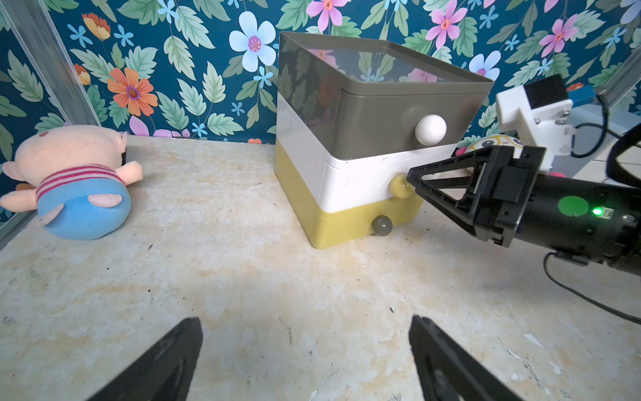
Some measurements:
Camera distance of point (480, 46), in inches? -> 18.7 inches
Please report the distance between the lens and point (61, 176). Answer in inches. -> 10.4 inches
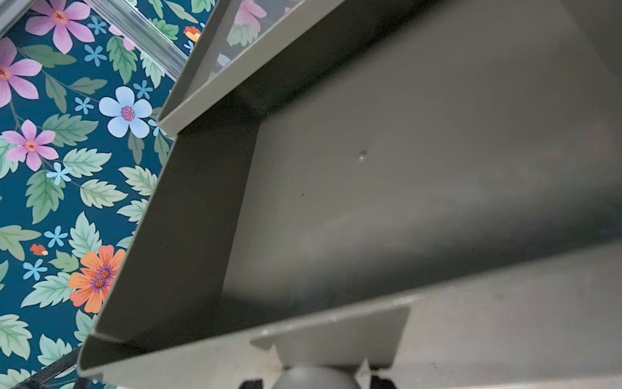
Camera distance of point (300, 111), in inches? -> 7.9 inches
Please report the distance between the lens and point (176, 111). Answer in inches. -> 7.0 inches
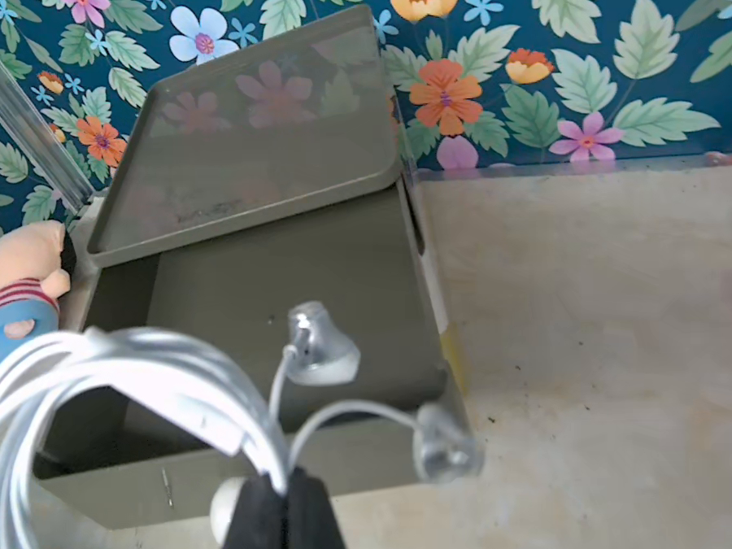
Camera distance of point (472, 15), in inches? -> 19.1 inches
Please report the distance between the lens and point (547, 394). Answer in inches. -> 17.0 inches
